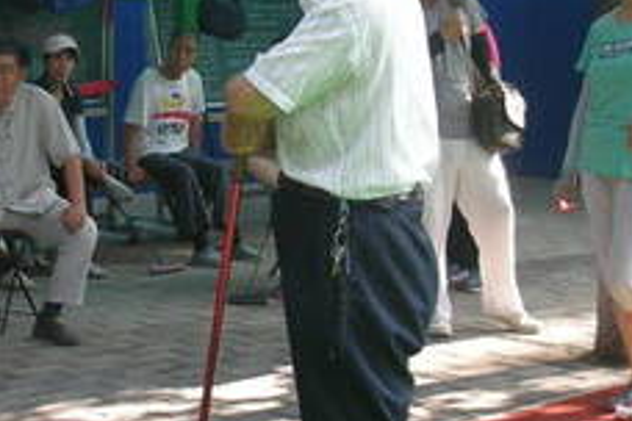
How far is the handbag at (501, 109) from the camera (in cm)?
685.0
